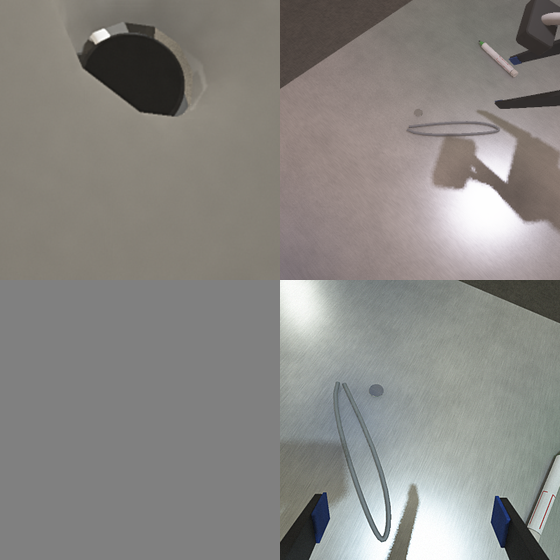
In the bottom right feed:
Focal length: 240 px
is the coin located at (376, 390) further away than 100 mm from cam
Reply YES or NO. YES
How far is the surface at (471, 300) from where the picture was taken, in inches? Somewhere near 15.6 in.
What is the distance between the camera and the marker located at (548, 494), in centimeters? I'd estimate 27.0 cm.
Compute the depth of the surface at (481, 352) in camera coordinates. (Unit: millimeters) About 355 mm.
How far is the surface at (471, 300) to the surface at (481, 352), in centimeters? 10.5 cm
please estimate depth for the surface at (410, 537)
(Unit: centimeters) Looks like 24.0 cm.
